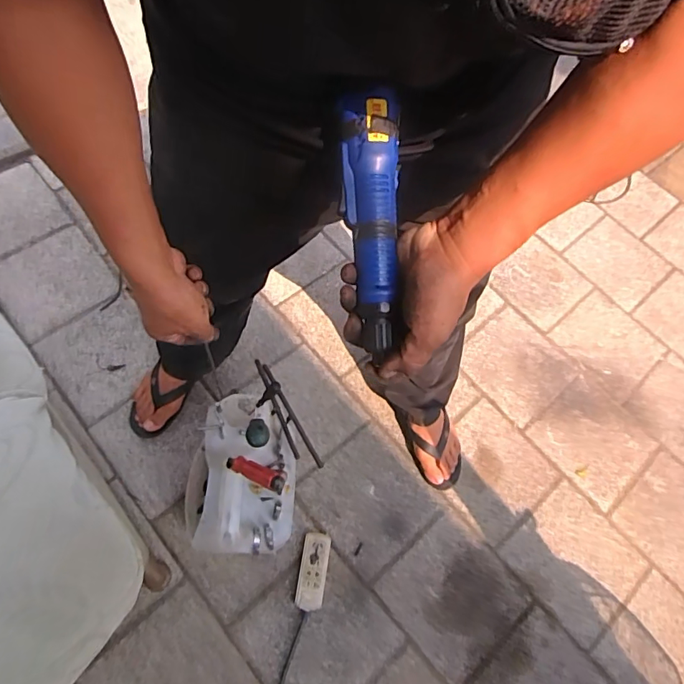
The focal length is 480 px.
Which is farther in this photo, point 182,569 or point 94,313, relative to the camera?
point 94,313

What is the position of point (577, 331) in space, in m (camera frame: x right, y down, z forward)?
(0.622, -0.027, 1.268)

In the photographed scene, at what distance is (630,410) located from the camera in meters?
1.164

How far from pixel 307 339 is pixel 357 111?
80.4 cm

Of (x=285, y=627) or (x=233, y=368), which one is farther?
(x=233, y=368)

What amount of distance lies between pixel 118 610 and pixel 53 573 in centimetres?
8.5

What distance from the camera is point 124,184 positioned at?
404mm

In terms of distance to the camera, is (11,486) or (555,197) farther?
(11,486)

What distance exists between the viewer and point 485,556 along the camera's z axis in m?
1.001

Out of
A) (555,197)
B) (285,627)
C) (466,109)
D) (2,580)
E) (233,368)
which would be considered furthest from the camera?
(233,368)

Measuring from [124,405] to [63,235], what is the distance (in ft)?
1.598

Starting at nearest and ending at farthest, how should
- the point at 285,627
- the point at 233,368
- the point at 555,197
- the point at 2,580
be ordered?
1. the point at 555,197
2. the point at 2,580
3. the point at 285,627
4. the point at 233,368

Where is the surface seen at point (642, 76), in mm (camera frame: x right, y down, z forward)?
(185, -164, 296)

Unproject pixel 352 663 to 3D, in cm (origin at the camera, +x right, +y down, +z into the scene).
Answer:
(2.0, 60.3, 90.0)

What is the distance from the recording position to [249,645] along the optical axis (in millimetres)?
892

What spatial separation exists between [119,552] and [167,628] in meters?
0.417

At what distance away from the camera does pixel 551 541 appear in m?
1.039

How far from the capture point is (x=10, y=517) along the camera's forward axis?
21.66 inches

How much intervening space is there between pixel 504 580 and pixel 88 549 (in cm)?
80.1

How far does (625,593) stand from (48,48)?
1255 millimetres

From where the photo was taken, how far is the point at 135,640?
0.869m

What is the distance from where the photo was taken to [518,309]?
4.103 ft

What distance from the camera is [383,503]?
3.405 ft
